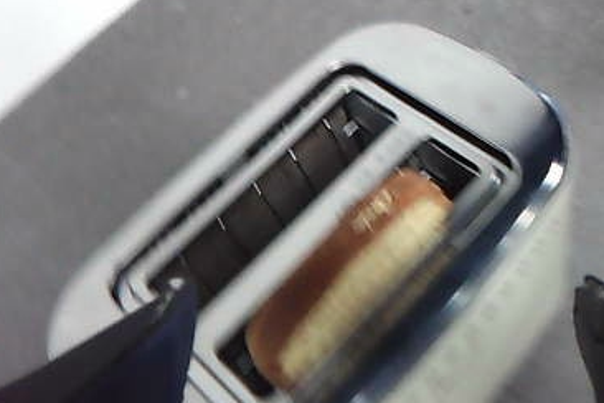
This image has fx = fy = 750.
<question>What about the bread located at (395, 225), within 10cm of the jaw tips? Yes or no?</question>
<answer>No</answer>
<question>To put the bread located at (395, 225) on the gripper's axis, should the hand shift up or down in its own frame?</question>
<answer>Down</answer>
